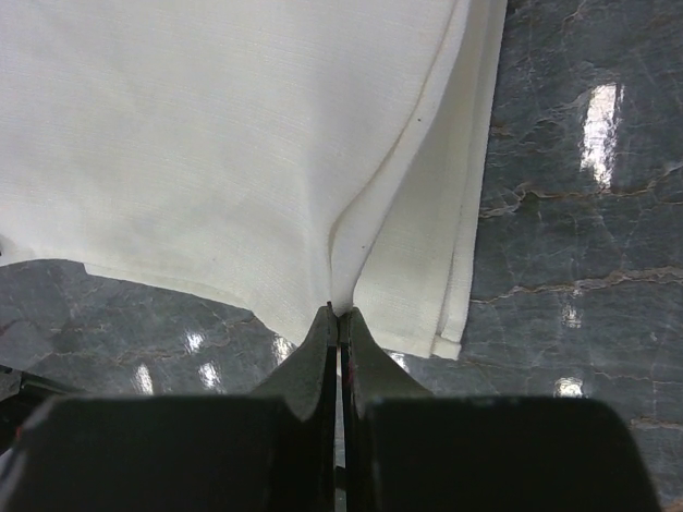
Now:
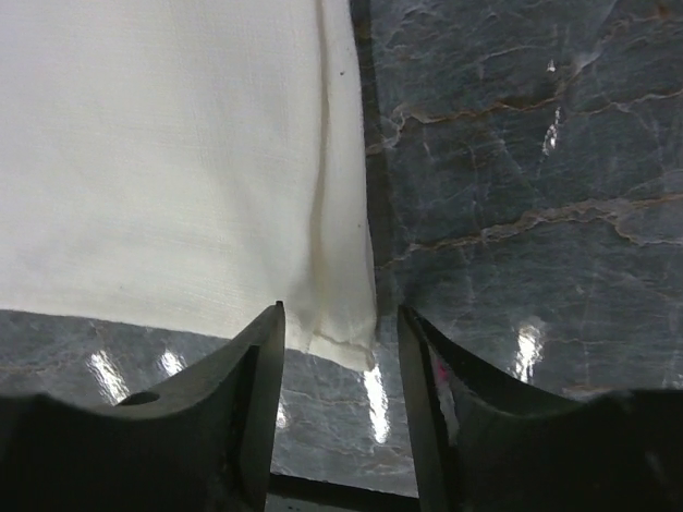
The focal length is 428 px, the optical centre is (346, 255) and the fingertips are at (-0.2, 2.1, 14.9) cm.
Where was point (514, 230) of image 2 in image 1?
[602, 284]
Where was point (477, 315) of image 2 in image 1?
[562, 348]
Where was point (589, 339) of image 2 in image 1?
[659, 379]
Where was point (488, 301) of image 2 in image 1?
[573, 338]
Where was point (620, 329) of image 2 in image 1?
out of view
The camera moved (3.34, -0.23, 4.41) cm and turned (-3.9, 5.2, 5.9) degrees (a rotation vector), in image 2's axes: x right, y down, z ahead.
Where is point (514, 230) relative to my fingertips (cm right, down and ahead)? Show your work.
Match in image 1: (602, 284)
Lens distortion: small
Without the rotation = (602, 284) rotated by (3.9, -5.2, -5.9) degrees = (552, 231)
Parallax in x = 552 - 514 = 38 px
Pixels from centre = 552 - 346 = 206 px
Depth = (focal length * move right - pixels from centre * move ahead) / parallax = (428 * 3.34 - 206 * 4.41) / 38 = (1429.52 - 908.46) / 38 = 521.06 / 38 = 13.7 cm
Right of the camera = (x - centre x) * depth / focal length = (514 - 346) * 13.7 / 428 = 5.4 cm
Down from the camera = (y - centre y) * depth / focal length = (230 - 255) * 13.7 / 428 = -0.8 cm
Offset = (right, down, depth) - fingertips = (5.4, -0.8, 13.7) - (-0.2, 2.1, 14.9) = (5.6, -2.9, -1.2) cm
Would the fingertips close on that exact spot? no
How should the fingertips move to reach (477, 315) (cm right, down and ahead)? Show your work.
Match in image 1: (562, 348)
Lens distortion: small
Without the rotation = (562, 348) rotated by (3.9, -5.2, -5.9) degrees = (520, 295)
Parallax in x = 520 - 477 = 43 px
Pixels from centre = 520 - 346 = 174 px
Depth = (focal length * move right - pixels from centre * move ahead) / parallax = (428 * 3.34 - 174 * 4.41) / 43 = (1429.52 - 767.34) / 43 = 662.18 / 43 = 15.4 cm
Right of the camera = (x - centre x) * depth / focal length = (477 - 346) * 15.4 / 428 = 4.7 cm
Down from the camera = (y - centre y) * depth / focal length = (315 - 255) * 15.4 / 428 = 2.2 cm
Offset = (right, down, depth) - fingertips = (4.7, 2.2, 15.4) - (-0.2, 2.1, 14.9) = (4.9, 0.1, 0.5) cm
Would the fingertips close on that exact spot? maybe
